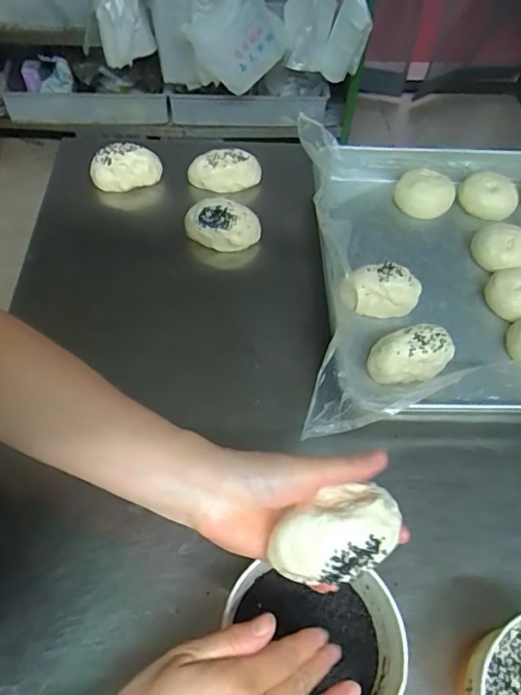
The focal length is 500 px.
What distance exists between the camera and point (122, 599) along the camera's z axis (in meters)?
0.41

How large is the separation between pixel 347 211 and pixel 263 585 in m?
0.47

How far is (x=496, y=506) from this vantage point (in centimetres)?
47.2

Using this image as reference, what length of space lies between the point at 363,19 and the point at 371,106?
91.7cm

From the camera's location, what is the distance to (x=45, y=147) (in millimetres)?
2069

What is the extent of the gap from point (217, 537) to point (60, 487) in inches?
7.61

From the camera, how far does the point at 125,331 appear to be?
57.5 centimetres

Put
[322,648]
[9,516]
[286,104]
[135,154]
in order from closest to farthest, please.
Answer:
1. [322,648]
2. [9,516]
3. [135,154]
4. [286,104]

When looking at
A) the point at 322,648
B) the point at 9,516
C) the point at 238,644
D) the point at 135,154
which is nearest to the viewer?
the point at 238,644

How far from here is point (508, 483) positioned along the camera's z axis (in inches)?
19.06

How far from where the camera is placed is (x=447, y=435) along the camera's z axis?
21.24 inches

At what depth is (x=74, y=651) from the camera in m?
0.39

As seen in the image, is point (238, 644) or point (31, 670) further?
point (31, 670)

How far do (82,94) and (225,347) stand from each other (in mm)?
1621

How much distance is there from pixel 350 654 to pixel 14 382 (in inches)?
12.76

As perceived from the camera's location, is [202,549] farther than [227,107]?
No

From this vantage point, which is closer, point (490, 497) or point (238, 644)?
point (238, 644)

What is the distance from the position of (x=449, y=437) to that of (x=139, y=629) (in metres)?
0.36

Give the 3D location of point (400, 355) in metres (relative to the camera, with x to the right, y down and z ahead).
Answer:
(0.144, 0.009, 0.509)

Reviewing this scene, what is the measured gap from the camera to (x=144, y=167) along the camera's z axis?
66.5 cm

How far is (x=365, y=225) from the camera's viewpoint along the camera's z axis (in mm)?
660

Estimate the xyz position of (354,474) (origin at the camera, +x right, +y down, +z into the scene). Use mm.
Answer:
(61, 83, 324)

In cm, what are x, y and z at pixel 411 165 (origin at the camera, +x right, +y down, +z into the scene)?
(20.8, -25.1, 69.2)
